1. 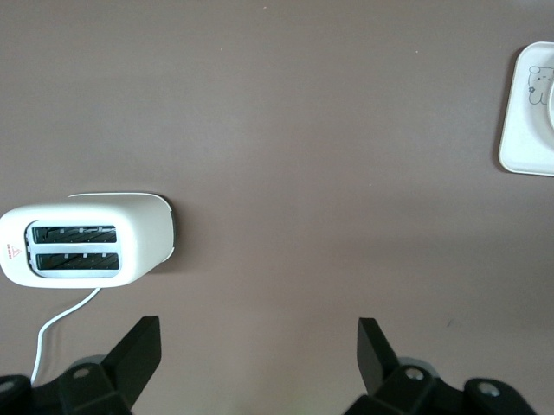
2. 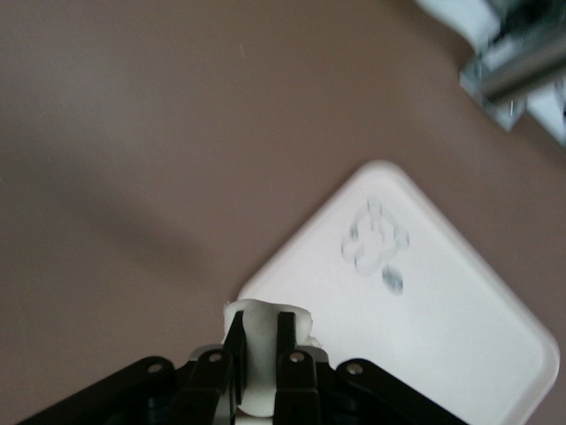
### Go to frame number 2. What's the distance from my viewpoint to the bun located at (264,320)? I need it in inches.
6.0 in.

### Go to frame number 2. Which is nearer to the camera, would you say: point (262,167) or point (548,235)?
Point (262,167).

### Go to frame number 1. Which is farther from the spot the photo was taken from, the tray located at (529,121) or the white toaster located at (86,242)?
The tray.

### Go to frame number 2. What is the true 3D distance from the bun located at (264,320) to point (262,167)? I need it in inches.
7.9 in.

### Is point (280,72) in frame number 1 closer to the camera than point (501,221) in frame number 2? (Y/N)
N.

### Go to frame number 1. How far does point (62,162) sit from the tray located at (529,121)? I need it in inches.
33.9 in.

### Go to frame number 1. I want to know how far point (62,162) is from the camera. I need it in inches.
25.1 in.

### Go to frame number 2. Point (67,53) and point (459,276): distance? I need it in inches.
17.1 in.

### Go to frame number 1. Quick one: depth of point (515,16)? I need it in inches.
22.4 in.

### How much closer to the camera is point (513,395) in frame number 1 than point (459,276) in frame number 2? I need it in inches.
10.4 in.

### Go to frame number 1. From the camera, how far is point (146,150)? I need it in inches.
24.7 in.

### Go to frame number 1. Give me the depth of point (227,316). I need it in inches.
26.4 in.

